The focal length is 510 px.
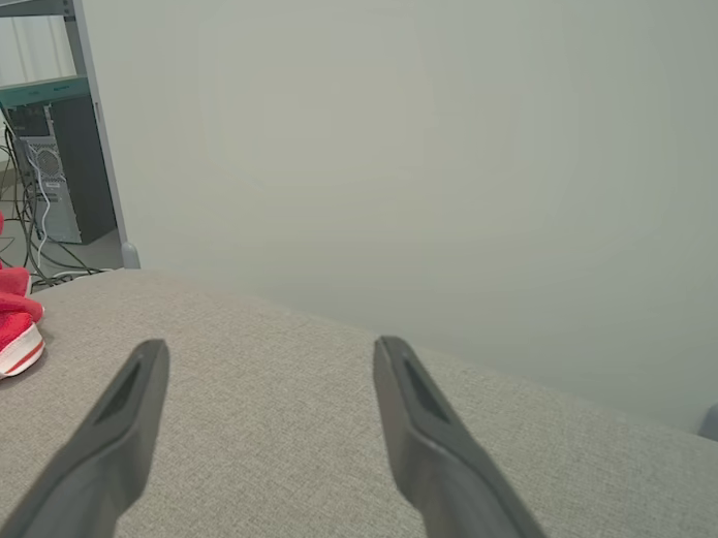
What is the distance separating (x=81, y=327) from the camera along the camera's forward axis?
413 mm

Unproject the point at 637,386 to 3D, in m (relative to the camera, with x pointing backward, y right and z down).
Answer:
(-0.615, 0.304, 0.132)

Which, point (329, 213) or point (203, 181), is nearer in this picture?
point (329, 213)

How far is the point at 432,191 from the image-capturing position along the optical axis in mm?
651

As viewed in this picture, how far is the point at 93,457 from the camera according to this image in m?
0.068

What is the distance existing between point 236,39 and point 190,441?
0.593 meters

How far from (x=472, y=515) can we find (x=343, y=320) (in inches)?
28.04

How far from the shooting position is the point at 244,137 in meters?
0.751

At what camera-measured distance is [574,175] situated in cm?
57.6

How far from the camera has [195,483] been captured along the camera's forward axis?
25.5cm

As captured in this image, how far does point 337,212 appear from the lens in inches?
28.42

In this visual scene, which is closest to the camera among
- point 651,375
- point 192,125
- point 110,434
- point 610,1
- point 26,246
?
point 110,434

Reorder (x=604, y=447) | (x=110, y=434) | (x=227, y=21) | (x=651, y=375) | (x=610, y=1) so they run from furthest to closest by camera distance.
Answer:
(x=227, y=21) → (x=651, y=375) → (x=610, y=1) → (x=604, y=447) → (x=110, y=434)

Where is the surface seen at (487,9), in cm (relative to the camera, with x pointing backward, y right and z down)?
(-56.1, 12.4, -25.9)

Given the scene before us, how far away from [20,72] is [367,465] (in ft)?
9.390

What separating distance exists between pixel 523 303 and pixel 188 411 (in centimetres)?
44.9

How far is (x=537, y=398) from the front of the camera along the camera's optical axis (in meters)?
0.370

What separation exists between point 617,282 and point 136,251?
81.0 centimetres

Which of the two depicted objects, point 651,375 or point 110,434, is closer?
point 110,434

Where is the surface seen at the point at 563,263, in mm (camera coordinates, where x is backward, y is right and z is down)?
(-608, 219, -4)

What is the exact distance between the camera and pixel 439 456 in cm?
7.7

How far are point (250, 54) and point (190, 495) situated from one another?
2.017 feet

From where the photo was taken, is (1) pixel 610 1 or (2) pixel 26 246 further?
(2) pixel 26 246
